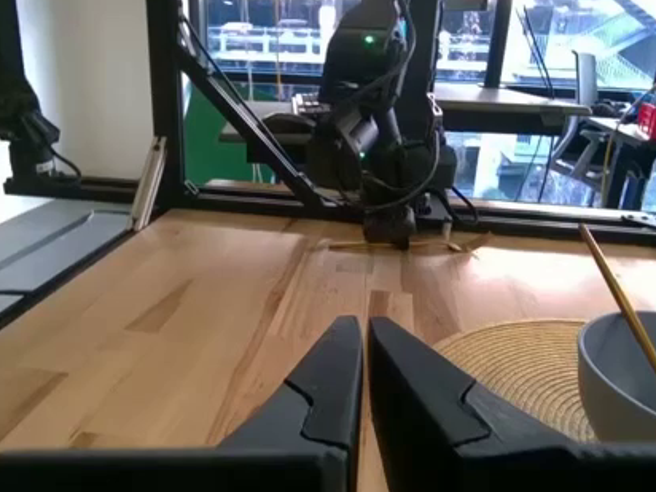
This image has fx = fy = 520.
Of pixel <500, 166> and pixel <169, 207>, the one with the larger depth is pixel <500, 166>.
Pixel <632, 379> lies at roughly 13.8 inches from the camera.
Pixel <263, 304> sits 19.8 inches from the camera.
